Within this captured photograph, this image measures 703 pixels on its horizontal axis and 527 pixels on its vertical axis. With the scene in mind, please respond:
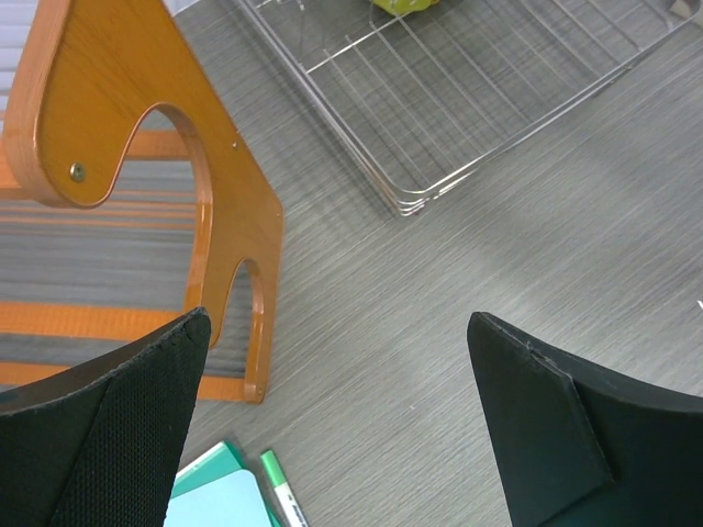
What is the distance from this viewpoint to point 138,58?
17.6 centimetres

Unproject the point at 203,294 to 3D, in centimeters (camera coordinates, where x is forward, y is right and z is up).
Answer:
(24.5, -8.5, -1.6)

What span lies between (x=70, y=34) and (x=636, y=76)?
52.3cm

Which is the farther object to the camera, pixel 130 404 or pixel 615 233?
pixel 615 233

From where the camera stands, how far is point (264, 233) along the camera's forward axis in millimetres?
359

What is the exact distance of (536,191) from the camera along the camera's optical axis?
43.2cm

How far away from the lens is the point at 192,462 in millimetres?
375

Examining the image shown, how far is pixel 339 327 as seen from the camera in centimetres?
41.1

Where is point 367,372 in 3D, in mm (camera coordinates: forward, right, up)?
(399, 14, -99)

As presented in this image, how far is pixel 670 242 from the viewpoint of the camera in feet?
1.346

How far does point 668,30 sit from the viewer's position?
0.468 m

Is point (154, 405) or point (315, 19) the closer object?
point (154, 405)

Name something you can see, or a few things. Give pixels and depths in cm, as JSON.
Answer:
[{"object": "orange slatted shelf", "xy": [142, 142], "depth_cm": 28.7}, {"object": "table", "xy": [439, 286], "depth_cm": 41.5}, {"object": "green marker", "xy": [281, 484], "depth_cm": 37.3}]

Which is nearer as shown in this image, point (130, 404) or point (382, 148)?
point (130, 404)

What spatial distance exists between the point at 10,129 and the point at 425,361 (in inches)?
13.54

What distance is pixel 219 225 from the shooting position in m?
0.263

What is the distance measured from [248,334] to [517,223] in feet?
0.931

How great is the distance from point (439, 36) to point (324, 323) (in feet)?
1.133
